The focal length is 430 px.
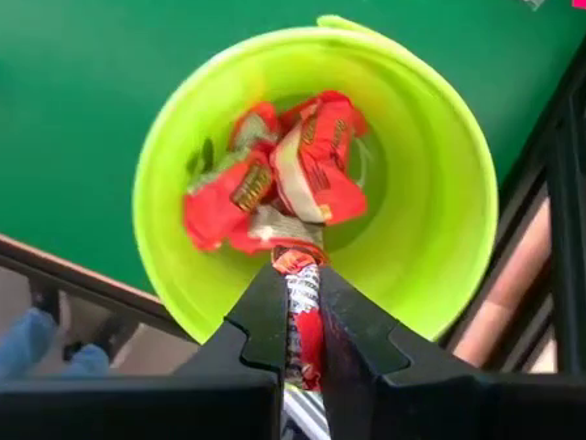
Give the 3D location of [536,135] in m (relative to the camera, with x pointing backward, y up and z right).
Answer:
(-0.278, 0.054, 0.154)

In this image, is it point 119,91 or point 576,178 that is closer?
point 576,178

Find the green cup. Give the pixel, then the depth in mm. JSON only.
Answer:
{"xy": [427, 156], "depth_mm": 220}

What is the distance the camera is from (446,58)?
26.8cm

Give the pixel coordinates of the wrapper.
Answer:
(294, 259)

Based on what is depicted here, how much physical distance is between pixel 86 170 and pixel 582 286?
0.959ft

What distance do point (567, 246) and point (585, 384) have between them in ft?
0.671

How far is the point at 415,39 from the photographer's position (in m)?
0.265

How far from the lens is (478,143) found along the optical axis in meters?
0.166

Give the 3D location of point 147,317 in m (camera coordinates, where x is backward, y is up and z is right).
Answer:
(-0.318, -0.074, -0.111)

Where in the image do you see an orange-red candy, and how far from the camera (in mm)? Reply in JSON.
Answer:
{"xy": [301, 312], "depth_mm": 89}

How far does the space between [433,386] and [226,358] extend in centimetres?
3.0

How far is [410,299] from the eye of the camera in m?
0.217

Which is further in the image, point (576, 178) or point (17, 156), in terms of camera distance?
point (17, 156)

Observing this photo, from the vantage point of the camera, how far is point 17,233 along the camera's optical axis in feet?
0.981

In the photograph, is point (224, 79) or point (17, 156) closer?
point (224, 79)

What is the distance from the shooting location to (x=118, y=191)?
0.954ft

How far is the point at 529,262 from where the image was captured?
0.972 feet

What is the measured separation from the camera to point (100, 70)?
0.269 m

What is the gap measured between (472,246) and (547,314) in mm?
148
